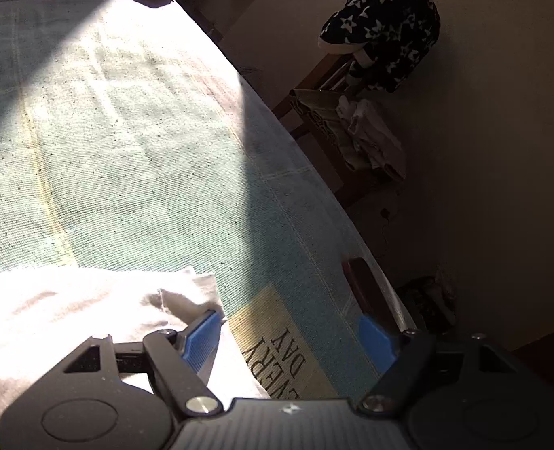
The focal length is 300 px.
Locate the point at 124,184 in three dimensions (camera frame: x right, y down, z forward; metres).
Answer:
(-0.103, -0.029, 0.185)

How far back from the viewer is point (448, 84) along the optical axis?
0.942m

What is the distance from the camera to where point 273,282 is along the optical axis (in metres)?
0.231

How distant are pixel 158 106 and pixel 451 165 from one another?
3.701 ft

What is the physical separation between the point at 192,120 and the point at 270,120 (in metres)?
0.166

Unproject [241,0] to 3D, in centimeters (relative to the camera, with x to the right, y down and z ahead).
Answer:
(-21.4, -125.9, 133.3)

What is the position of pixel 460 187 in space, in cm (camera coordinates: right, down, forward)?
(72.7, -16.2, 104.0)

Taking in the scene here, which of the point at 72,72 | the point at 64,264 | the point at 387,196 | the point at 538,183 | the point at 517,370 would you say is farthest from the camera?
the point at 387,196

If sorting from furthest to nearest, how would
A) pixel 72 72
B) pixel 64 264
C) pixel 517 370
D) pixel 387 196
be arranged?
pixel 387 196 → pixel 72 72 → pixel 64 264 → pixel 517 370

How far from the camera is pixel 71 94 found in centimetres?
18.5

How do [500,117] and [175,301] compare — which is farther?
[500,117]

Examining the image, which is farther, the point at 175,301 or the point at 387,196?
the point at 387,196

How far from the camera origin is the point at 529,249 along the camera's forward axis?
91.4 centimetres

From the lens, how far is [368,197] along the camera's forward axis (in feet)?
4.196

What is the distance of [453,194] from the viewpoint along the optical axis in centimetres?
106.3

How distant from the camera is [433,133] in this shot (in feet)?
3.412

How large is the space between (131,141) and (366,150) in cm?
75.6

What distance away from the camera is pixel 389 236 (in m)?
1.280

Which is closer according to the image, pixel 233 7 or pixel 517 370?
pixel 517 370

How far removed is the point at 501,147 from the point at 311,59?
0.870m

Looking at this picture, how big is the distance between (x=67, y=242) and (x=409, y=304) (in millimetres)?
1301

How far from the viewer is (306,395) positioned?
194 millimetres

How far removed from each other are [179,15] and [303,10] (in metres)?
1.037
